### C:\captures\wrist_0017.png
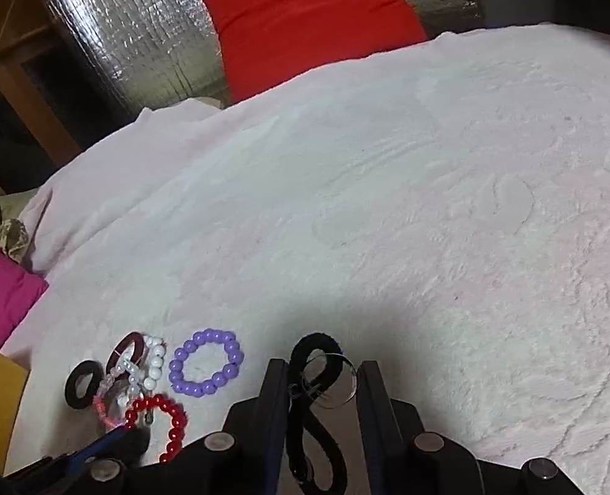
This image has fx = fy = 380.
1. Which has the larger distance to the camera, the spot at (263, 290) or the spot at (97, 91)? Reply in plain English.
Measured from the camera, the farther of the spot at (263, 290) and the spot at (97, 91) is the spot at (97, 91).
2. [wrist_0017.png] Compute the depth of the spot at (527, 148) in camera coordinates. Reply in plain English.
The camera sees the spot at (527, 148) at a depth of 25.1 centimetres.
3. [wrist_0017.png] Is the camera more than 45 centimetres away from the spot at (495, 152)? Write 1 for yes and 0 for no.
0
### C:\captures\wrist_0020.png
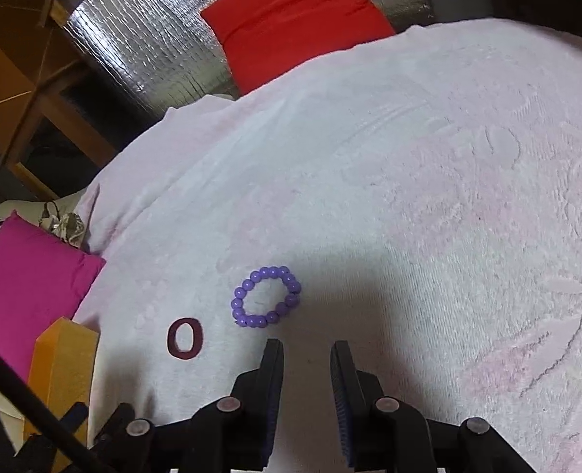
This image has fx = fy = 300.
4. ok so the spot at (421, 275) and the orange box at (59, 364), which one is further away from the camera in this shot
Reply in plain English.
Depth comparison of the spot at (421, 275) and the orange box at (59, 364): the farther is the orange box at (59, 364).
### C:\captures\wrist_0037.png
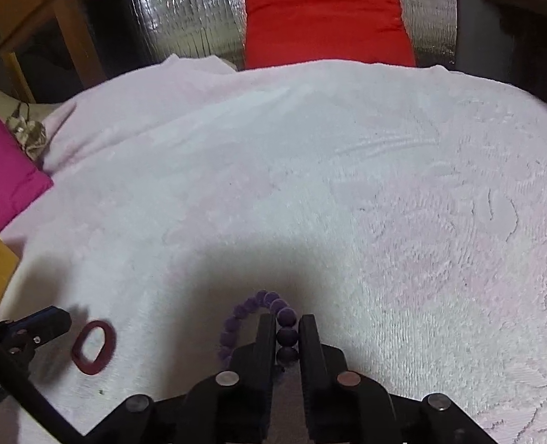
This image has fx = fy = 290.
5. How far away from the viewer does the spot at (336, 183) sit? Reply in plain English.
Relative to the camera, the spot at (336, 183) sits at a depth of 23.4 centimetres.
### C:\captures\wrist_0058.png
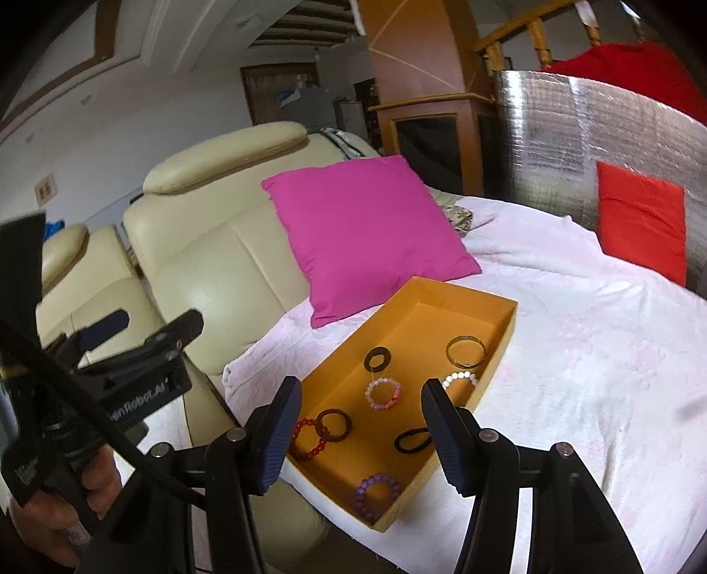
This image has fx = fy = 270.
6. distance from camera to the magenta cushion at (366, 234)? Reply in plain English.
Measured from the camera, the magenta cushion at (366, 234) is 51.3 centimetres away.
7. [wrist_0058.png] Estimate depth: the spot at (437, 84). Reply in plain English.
Relative to the camera, the spot at (437, 84) sits at a depth of 67.3 centimetres.
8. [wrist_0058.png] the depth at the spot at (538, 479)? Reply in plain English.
Looking through the camera, the spot at (538, 479) is about 6.2 centimetres away.
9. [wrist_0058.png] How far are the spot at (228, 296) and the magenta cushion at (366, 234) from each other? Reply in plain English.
Going straight from the spot at (228, 296) to the magenta cushion at (366, 234) covers 30.5 centimetres.
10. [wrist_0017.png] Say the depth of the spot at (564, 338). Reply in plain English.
From the lens, the spot at (564, 338) is about 15.0 centimetres away.
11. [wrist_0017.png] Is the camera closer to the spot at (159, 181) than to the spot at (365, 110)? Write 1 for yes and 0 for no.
0
